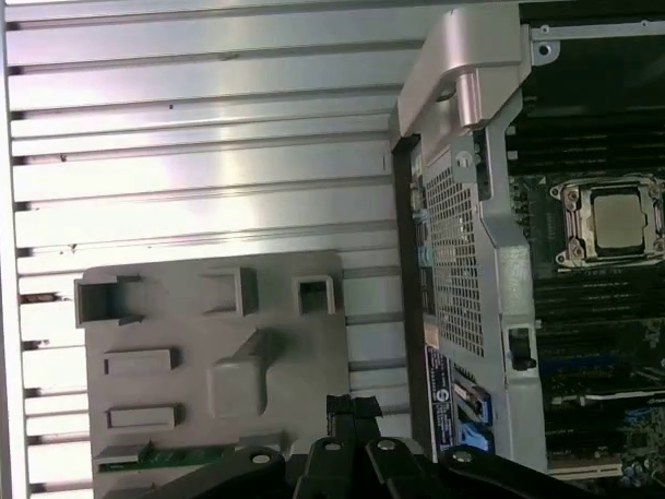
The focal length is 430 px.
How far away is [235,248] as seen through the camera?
370 mm

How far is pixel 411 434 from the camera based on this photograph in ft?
1.209

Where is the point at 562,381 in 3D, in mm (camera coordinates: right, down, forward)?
(189, 109, 356)

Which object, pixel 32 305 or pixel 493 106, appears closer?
pixel 493 106

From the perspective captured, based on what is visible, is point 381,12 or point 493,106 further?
point 381,12

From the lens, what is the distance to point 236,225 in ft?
1.217

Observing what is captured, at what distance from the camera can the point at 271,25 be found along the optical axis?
37.9 cm

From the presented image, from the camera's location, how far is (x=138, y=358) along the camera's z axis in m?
0.347

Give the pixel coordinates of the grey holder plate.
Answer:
[212,365]

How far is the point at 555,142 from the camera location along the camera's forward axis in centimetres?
36.4

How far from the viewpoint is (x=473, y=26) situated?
21.2 centimetres

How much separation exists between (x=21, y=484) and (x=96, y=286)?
0.606 ft

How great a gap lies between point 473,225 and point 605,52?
4.91 inches

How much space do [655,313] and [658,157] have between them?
0.131 meters

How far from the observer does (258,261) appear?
1.203 ft

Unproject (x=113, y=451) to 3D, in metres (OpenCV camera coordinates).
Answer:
(-0.176, 0.162, 0.340)

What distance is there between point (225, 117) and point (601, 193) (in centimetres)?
32.5

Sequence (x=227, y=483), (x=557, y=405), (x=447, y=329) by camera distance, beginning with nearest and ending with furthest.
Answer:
(x=227, y=483), (x=447, y=329), (x=557, y=405)
